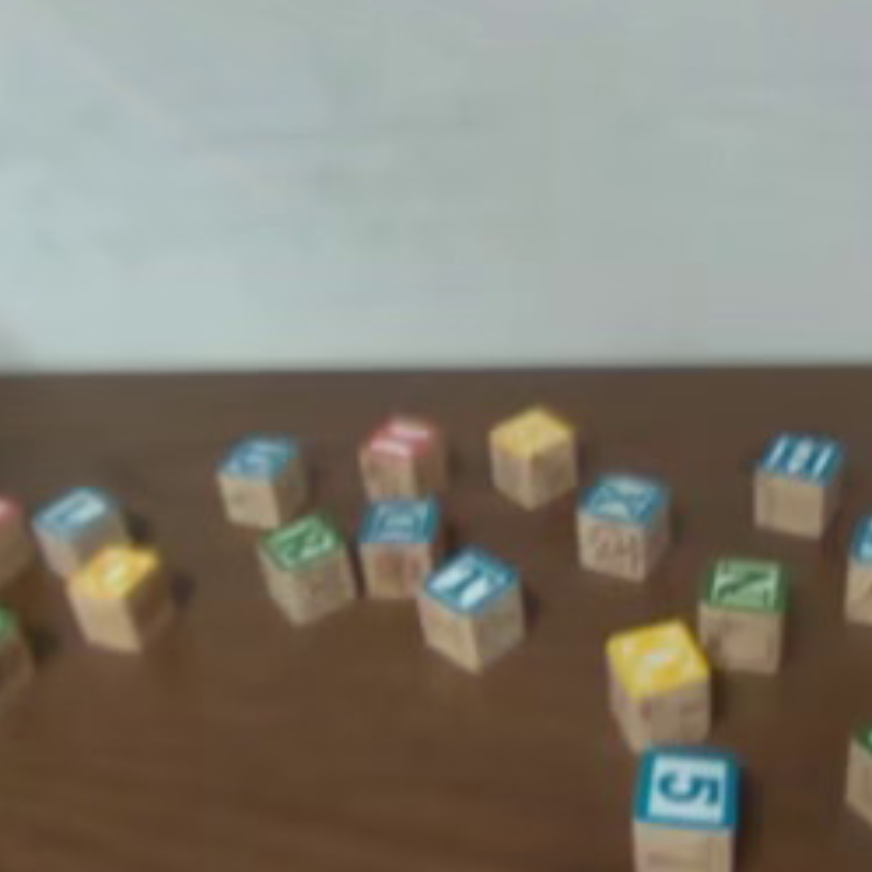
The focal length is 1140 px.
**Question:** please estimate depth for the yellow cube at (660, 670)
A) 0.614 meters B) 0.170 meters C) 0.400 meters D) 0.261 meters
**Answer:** C

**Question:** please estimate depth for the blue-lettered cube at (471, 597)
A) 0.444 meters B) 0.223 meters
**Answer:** A

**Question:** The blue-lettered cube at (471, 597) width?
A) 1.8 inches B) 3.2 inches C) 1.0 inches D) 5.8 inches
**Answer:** A

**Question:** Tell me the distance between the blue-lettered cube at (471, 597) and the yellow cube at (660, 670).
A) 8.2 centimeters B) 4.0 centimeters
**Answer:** A

